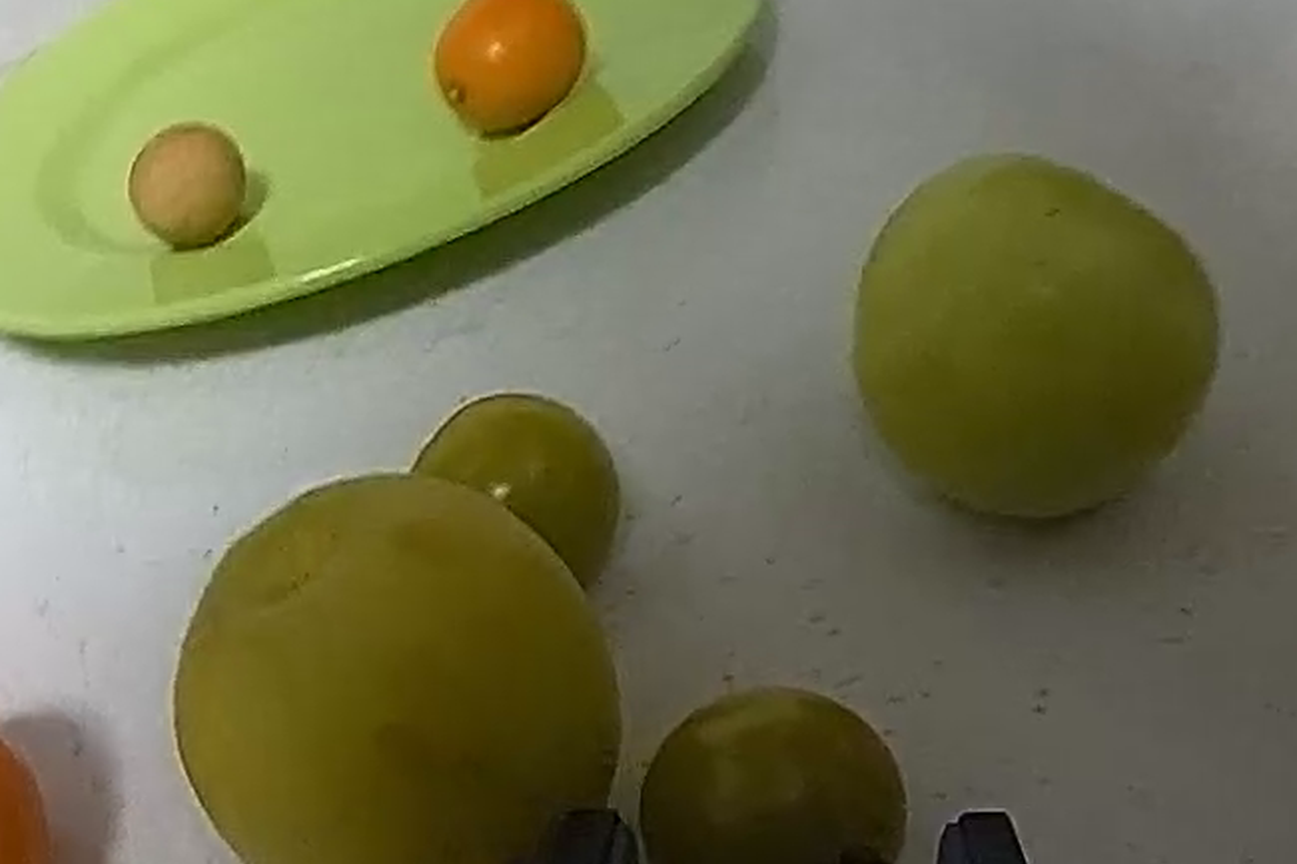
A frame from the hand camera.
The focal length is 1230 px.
The green plate at (x=294, y=40) lies at roughly 301mm from the camera.
The width of the green fruit at (x=1036, y=328) is 47mm.
The small brownish-yellow fruit at (x=194, y=166) and the green fruit at (x=1036, y=328) sit about 178mm from each other.
The camera is separated from the small brownish-yellow fruit at (x=194, y=166) by 223mm.
